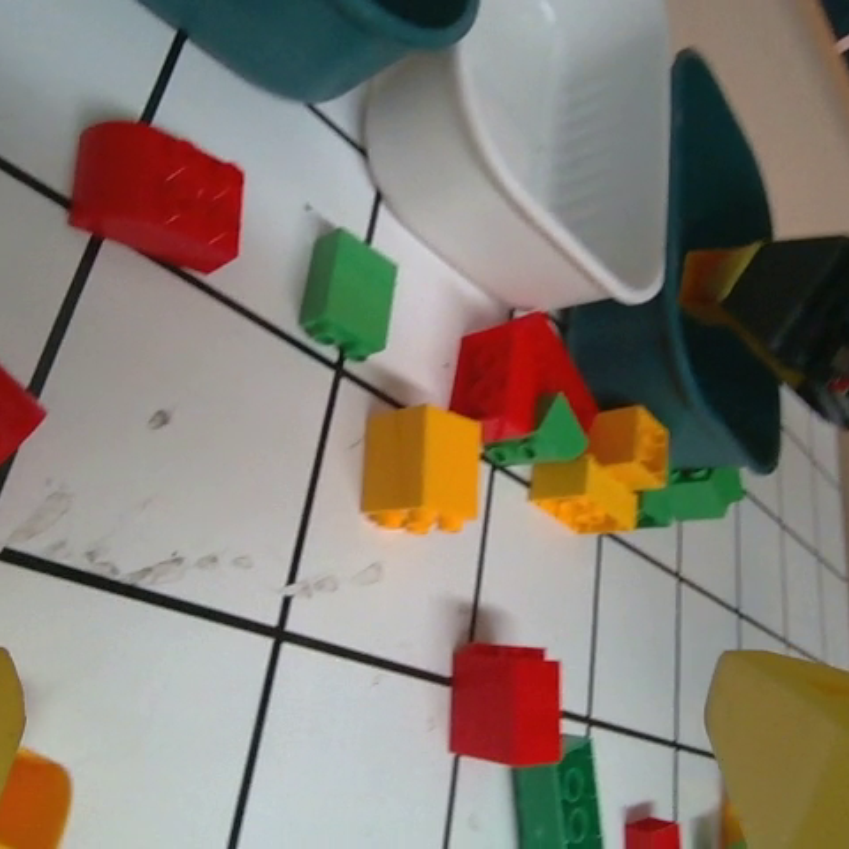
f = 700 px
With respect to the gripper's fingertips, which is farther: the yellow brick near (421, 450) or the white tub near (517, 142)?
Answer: the white tub
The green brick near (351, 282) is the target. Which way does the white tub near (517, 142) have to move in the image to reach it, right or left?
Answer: left
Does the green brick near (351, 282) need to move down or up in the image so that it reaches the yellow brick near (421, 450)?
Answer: down
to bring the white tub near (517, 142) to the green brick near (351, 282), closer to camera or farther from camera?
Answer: closer
